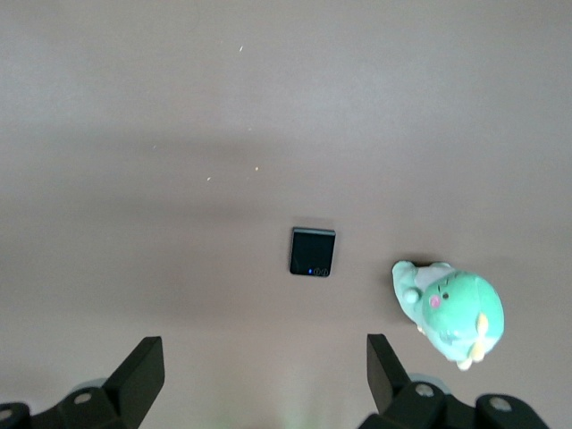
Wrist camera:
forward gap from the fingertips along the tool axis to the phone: 17 inches
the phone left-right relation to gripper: right
